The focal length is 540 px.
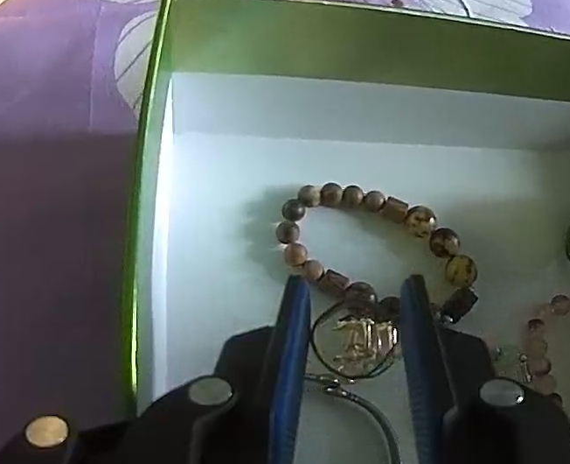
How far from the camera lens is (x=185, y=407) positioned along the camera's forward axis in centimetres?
7.8

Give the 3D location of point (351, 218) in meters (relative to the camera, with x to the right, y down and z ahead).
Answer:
(0.024, -0.005, 0.193)

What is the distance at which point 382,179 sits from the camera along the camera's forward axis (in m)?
0.201

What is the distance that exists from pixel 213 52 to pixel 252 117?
3.7 centimetres

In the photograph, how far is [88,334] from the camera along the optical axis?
16.5cm

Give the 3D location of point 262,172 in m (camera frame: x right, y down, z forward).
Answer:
(-0.008, -0.021, 0.194)

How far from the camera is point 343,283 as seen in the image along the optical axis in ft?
0.581

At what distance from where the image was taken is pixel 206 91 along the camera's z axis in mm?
171

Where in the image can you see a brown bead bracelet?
[353, 204]

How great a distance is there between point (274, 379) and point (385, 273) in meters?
0.109

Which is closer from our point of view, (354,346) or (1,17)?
(354,346)

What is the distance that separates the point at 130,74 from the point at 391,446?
16.8 centimetres

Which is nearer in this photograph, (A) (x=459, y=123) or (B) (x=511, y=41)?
(B) (x=511, y=41)

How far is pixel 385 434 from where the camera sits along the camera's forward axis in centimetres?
16.6

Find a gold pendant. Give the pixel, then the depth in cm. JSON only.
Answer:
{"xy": [357, 340], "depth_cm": 17.2}

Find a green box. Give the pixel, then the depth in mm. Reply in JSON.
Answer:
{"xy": [148, 143], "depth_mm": 120}

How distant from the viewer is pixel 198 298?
0.572ft

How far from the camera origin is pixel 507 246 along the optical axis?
19.9 cm

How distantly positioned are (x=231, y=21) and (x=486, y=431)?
122 mm

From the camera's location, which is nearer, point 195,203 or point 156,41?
point 156,41
